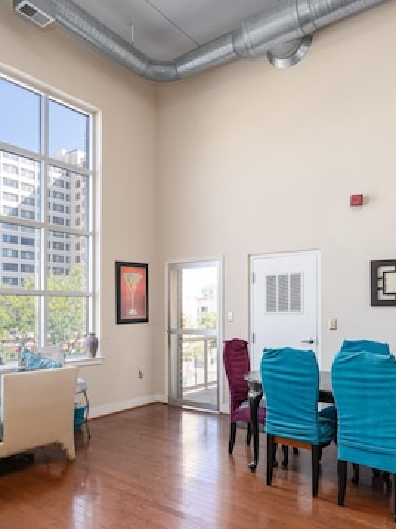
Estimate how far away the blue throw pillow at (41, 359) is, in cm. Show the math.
Opposite edges: (22, 364), (61, 362)
Real size ≈ 40.0 cm
Size in pixels = sqrt((61 - 22)^2 + (364 - 362)^2) = 39 px
Focal length ≈ 430 px
Distance = focal length * real size / size in pixels = 430 * 40.0 / 39 = 441.0 cm
